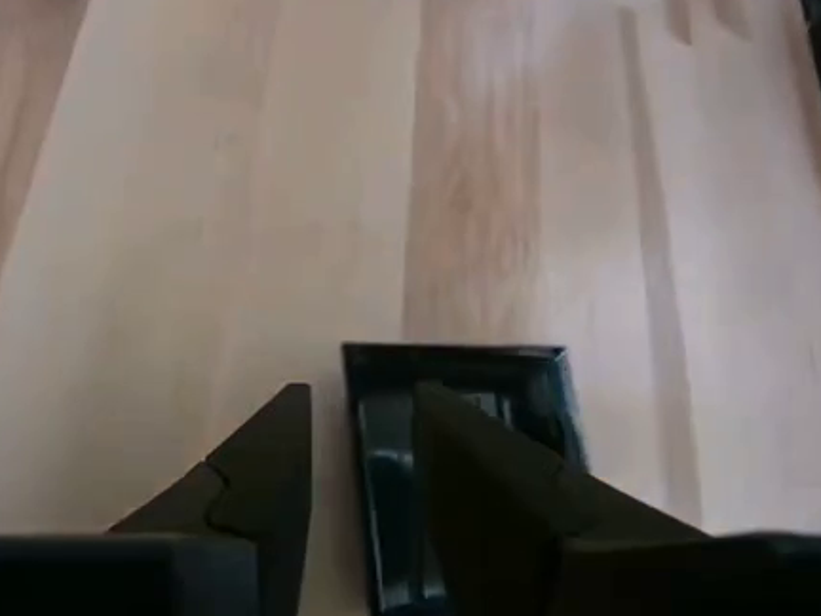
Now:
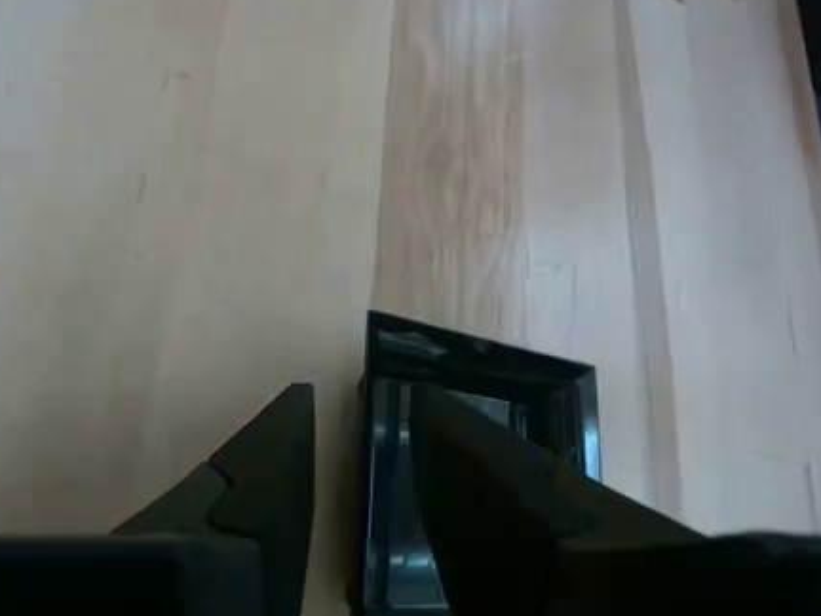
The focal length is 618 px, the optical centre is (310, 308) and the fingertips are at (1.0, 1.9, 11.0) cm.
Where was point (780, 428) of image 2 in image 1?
[801, 450]
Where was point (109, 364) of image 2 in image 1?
[171, 386]
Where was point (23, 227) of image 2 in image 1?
[101, 271]
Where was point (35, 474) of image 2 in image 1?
[107, 477]
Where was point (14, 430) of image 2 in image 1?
[92, 442]
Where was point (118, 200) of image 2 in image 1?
[179, 247]
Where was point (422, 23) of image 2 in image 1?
[444, 78]
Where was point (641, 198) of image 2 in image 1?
[655, 231]
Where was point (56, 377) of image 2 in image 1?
[126, 397]
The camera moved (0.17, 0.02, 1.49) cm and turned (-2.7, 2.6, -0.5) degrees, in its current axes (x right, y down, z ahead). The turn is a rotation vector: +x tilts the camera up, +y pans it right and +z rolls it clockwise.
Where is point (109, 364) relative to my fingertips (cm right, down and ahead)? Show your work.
Same point in image 1: (171, 386)
Lens distortion: small
Without the rotation = (171, 386) rotated by (2.7, -2.6, 0.5) degrees = (141, 356)
Parallax in x = 141 - 109 = 32 px
Pixels from centre = 141 - 310 = -169 px
Depth = (focal length * move right - pixels from centre * move ahead) / parallax = (618 * 0.17 - (-169) * 1.49) / 32 = (105.06 - (-251.81)) / 32 = 356.87 / 32 = 11.2 cm
Right of the camera = (x - centre x) * depth / focal length = (109 - 310) * 11.2 / 618 = -3.6 cm
Down from the camera = (y - centre y) * depth / focal length = (364 - 308) * 11.2 / 618 = 1.0 cm
From the fingertips = (right, down, depth) - fingertips = (-3.6, 1.0, 11.2) - (1.0, 1.9, 11.0) = (-4.6, -0.9, 0.2) cm
Would the fingertips close on that exact spot? maybe
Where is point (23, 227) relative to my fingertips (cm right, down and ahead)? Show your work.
Same point in image 1: (101, 271)
Lens distortion: small
Without the rotation = (101, 271) rotated by (2.7, -2.6, 0.5) degrees = (69, 239)
Parallax in x = 69 - 23 = 46 px
Pixels from centre = 69 - 310 = -241 px
Depth = (focal length * move right - pixels from centre * move ahead) / parallax = (618 * 0.17 - (-241) * 1.49) / 46 = (105.06 - (-359.09)) / 46 = 464.15 / 46 = 10.1 cm
Right of the camera = (x - centre x) * depth / focal length = (23 - 310) * 10.1 / 618 = -4.7 cm
Down from the camera = (y - centre y) * depth / focal length = (227 - 308) * 10.1 / 618 = -1.3 cm
From the fingertips = (right, down, depth) - fingertips = (-4.7, -1.3, 10.1) - (1.0, 1.9, 11.0) = (-5.7, -3.2, -0.9) cm
Would the fingertips close on that exact spot? no
